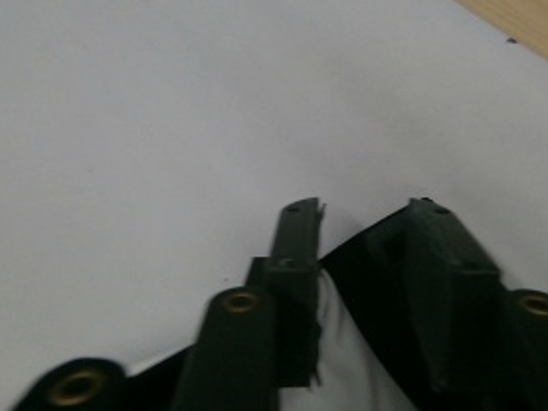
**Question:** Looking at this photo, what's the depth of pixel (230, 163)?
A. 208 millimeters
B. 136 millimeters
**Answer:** B

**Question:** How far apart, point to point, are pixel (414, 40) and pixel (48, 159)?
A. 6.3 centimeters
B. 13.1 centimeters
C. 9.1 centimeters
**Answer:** B

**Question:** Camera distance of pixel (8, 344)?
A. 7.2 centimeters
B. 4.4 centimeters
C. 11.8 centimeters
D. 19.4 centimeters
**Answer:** C

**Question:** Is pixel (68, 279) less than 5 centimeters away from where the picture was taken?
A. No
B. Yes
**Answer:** A

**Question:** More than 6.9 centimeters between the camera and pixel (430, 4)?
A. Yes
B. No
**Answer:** A

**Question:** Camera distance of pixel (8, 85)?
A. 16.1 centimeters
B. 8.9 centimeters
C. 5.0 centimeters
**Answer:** A

